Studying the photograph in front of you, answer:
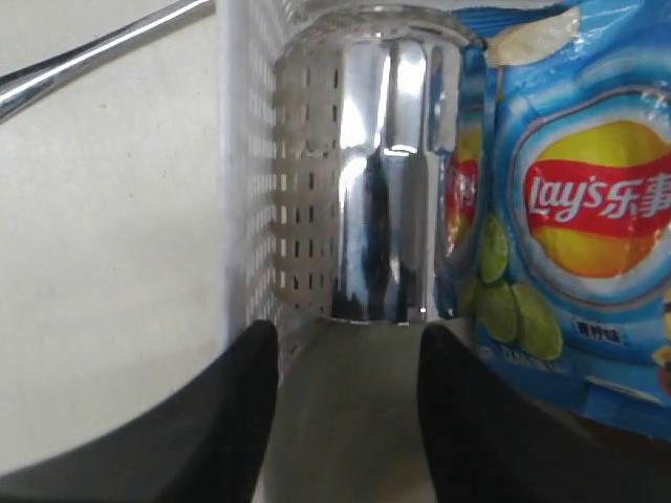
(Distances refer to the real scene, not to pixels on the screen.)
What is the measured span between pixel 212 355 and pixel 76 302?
5.5 cm

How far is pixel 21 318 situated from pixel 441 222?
0.536ft

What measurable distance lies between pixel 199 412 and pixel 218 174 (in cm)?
13.0

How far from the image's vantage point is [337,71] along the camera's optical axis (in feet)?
0.429

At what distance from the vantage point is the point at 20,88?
0.186m

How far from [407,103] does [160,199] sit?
10.7 centimetres

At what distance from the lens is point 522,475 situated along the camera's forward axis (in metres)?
0.061

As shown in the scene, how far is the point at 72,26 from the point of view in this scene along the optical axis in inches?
7.25

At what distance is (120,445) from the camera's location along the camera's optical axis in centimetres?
6.6

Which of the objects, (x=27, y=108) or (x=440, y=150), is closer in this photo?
(x=440, y=150)

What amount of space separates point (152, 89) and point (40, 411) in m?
0.133

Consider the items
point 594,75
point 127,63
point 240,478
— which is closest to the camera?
point 240,478

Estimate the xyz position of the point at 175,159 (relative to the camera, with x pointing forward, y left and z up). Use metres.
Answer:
(0.193, 0.059, 0.026)

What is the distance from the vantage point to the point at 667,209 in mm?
123

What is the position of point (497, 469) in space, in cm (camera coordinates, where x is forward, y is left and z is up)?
(6.7, -2.1, -3.1)

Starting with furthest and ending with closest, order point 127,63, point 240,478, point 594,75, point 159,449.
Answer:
point 127,63 → point 594,75 → point 240,478 → point 159,449

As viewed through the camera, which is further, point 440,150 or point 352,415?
point 352,415

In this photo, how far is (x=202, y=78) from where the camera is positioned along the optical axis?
0.189 metres

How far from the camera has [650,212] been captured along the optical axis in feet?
0.416

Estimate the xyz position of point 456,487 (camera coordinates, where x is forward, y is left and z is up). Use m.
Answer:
(0.088, -0.021, -0.044)

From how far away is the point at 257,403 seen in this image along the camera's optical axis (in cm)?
9.7

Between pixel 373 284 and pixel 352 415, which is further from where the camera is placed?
pixel 352 415
